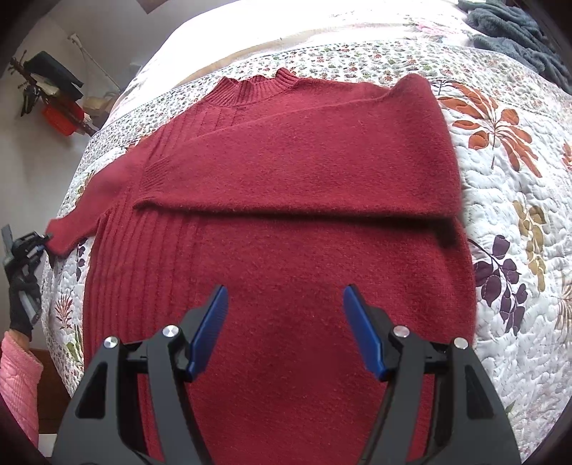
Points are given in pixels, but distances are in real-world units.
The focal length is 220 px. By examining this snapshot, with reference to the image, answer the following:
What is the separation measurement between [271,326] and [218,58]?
1.921 ft

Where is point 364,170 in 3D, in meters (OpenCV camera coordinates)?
(0.071, -0.058, 0.184)

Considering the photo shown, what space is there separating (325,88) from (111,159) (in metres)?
0.459

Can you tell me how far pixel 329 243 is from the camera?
6.71 inches

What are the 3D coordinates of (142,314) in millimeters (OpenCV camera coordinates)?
(-161, 90, 194)

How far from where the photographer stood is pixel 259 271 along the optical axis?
0.581ft

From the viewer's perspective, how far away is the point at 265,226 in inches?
7.47

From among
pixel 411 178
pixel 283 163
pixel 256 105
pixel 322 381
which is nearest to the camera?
pixel 322 381

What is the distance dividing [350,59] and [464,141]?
24.0 centimetres

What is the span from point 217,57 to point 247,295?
571 millimetres

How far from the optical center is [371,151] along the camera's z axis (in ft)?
0.622

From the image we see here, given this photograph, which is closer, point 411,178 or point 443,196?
point 443,196

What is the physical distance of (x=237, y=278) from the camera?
0.181 meters

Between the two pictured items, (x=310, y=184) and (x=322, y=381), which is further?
(x=310, y=184)

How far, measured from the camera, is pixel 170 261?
8.08 inches

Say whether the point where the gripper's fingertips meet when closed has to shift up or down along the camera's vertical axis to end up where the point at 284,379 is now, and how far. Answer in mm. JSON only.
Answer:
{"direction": "down", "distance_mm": 77}

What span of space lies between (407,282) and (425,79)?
0.226 metres

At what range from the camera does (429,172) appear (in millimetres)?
151

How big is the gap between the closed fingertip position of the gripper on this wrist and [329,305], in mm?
41

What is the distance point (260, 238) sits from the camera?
188 millimetres

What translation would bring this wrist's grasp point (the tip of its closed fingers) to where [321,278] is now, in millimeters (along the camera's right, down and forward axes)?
(25, -3, 33)

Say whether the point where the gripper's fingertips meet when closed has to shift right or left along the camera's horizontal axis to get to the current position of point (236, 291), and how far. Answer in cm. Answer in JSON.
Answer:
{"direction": "left", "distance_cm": 4.4}

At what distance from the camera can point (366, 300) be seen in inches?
5.79

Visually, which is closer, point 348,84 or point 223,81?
point 348,84

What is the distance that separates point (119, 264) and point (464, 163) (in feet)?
1.354

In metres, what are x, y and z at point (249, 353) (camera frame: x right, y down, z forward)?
(-0.031, 0.097, 0.158)

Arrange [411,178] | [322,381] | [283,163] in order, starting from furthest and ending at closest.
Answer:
[283,163]
[411,178]
[322,381]
